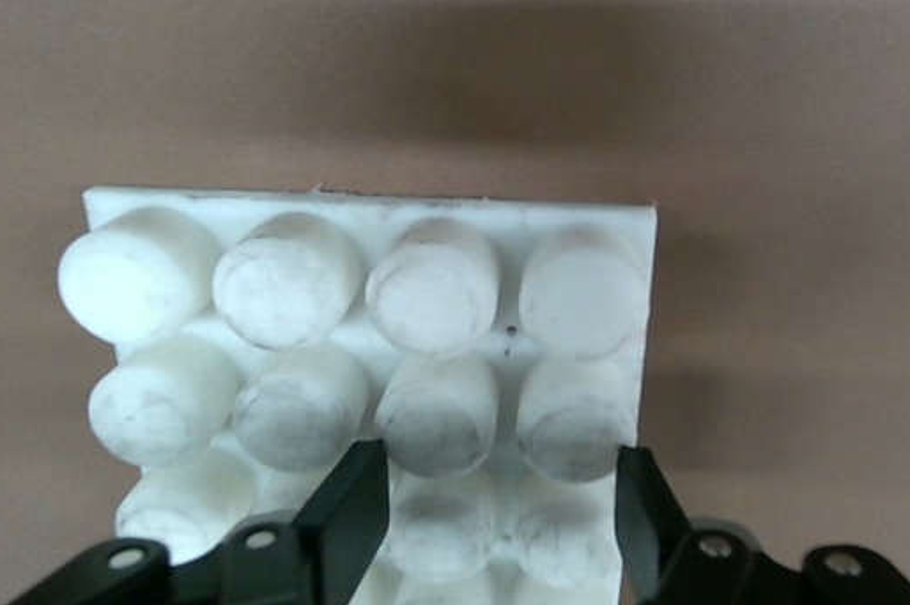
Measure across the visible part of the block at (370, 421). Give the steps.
Real size ≈ 12.0 cm
Edges: (89, 408), (636, 434)
Size in the image = sqrt((636 - 89)^2 + (434 - 408)^2) = 548 px
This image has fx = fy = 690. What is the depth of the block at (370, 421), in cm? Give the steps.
Distance from the camera = focal length * real size / size in the image = 690 * 12.0 / 548 = 15.1 cm
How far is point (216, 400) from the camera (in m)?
0.156
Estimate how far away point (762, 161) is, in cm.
15.3
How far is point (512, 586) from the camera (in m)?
0.183
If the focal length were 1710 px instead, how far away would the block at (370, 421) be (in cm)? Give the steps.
Distance from the camera = focal length * real size / size in the image = 1710 * 12.0 / 548 = 37.4 cm
